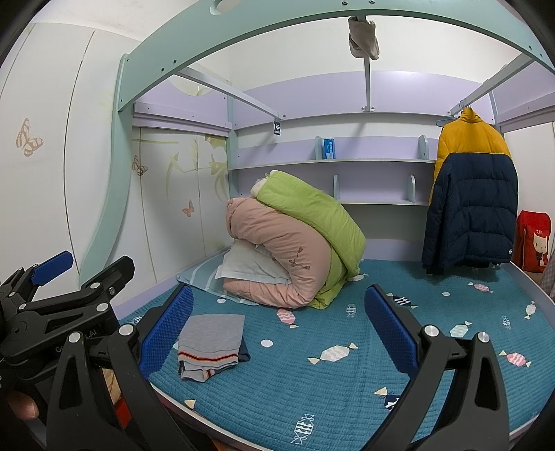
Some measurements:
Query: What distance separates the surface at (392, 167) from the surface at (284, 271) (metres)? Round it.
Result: 0.9 meters
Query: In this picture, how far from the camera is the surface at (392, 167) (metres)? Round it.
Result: 1.1 meters
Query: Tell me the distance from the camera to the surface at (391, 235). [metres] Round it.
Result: 1.2 meters
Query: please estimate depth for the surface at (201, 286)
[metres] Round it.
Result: 1.0 meters
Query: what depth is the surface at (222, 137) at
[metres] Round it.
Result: 1.4 meters
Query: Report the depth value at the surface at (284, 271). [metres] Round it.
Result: 0.9 meters
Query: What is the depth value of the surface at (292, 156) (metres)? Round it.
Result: 1.4 meters
